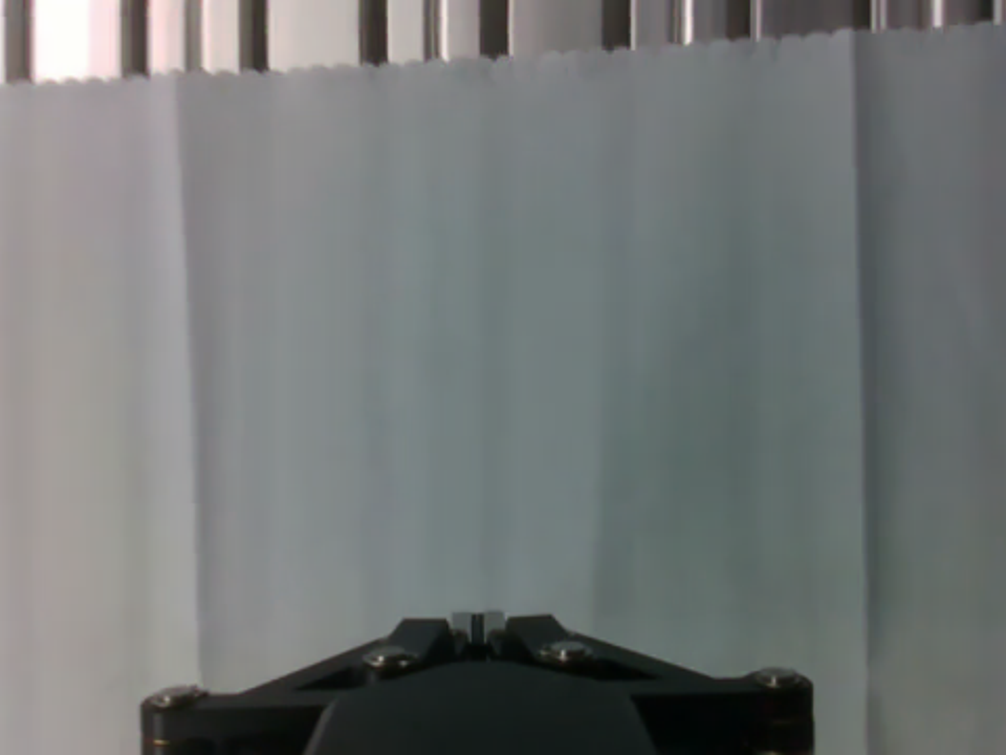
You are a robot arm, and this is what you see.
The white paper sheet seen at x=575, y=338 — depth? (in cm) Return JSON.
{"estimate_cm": 30.9}
